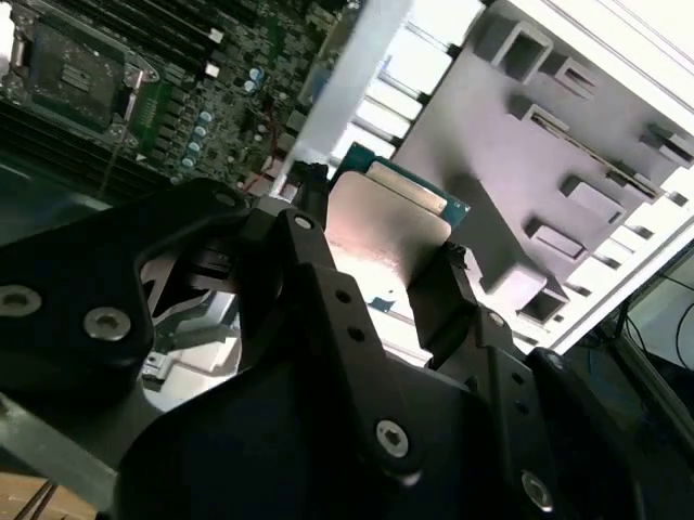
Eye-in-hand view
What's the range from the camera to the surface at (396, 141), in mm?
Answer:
Close to 357 mm.
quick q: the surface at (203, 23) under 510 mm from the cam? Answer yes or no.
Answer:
Yes
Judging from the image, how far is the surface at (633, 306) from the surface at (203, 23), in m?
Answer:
Roughly 1.518 m in a straight line.
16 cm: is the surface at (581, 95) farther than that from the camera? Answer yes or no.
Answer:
Yes
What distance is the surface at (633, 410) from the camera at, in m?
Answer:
Approximately 1.789 m.
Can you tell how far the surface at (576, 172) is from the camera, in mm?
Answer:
I'd estimate 365 mm.
